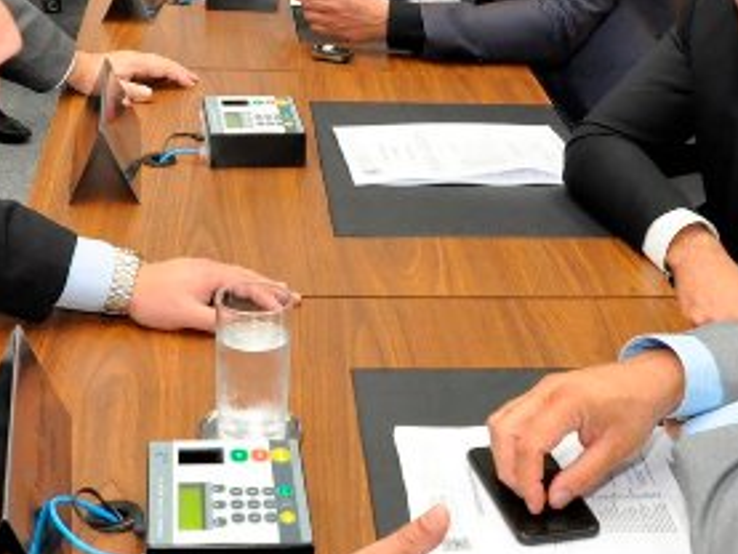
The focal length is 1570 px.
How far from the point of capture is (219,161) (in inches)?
82.1

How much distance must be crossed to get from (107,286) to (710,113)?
0.96 metres

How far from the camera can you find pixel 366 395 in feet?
4.90

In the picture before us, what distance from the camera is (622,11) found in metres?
3.00

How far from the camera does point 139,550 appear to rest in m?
1.25

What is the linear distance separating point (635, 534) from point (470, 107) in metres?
1.21

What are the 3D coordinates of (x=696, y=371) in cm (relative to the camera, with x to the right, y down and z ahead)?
(30, 9, 144)

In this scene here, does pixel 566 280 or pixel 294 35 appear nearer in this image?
pixel 566 280

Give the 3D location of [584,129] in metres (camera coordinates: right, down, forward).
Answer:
(0.30, -0.20, 2.15)

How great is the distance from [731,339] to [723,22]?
2.63ft

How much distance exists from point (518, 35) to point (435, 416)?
136 centimetres

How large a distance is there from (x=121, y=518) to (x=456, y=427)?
33cm

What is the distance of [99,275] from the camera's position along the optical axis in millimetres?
1646

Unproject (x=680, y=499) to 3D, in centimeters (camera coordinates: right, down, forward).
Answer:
(26, 19, 133)

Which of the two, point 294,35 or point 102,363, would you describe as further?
point 294,35

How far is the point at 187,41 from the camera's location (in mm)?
2681

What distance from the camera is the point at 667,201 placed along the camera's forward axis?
74.3 inches

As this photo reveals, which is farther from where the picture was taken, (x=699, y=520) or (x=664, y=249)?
(x=664, y=249)

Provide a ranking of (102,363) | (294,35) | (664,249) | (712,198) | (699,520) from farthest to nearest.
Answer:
(294,35) > (712,198) > (664,249) > (102,363) > (699,520)

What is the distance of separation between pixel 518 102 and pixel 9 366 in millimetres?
1391

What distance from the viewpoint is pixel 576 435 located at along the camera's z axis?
4.52 ft

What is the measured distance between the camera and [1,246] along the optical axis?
1.63m

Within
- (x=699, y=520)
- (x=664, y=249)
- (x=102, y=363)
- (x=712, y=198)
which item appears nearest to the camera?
(x=699, y=520)
